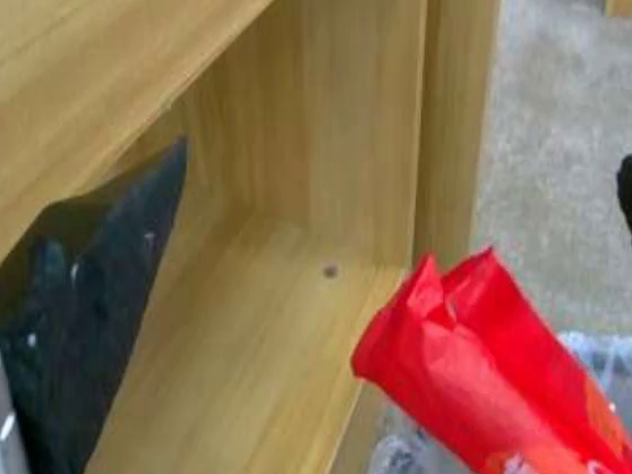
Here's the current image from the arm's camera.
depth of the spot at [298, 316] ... 51.5 cm
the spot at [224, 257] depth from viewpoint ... 56.8 cm
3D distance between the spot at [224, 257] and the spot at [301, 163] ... 10.5 cm
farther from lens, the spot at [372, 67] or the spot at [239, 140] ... The spot at [239, 140]
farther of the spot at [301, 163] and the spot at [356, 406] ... The spot at [301, 163]
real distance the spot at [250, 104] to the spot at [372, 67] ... 13.9 cm
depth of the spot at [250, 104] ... 54.8 cm
